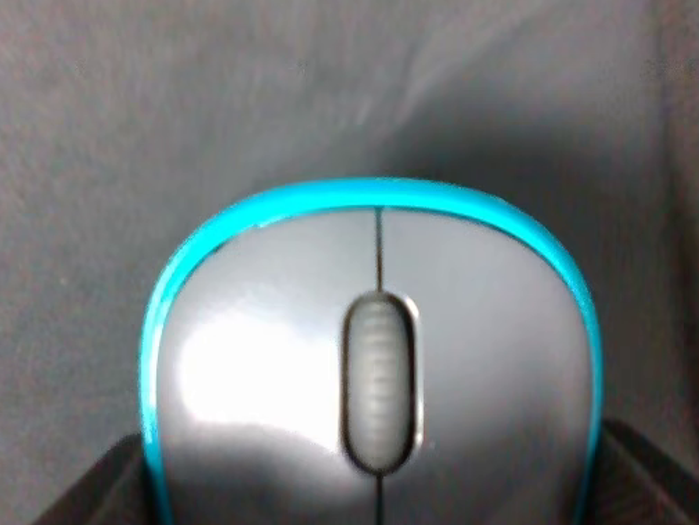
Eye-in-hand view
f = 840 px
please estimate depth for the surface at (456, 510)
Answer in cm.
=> 9.9 centimeters.
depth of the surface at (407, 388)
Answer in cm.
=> 10.0 centimeters.
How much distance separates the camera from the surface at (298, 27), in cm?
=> 16.5 centimeters.
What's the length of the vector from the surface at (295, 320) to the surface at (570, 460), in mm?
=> 37 millimeters.
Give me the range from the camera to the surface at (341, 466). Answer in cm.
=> 9.8 centimeters.
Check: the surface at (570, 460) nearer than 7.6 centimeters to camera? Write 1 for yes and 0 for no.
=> 0
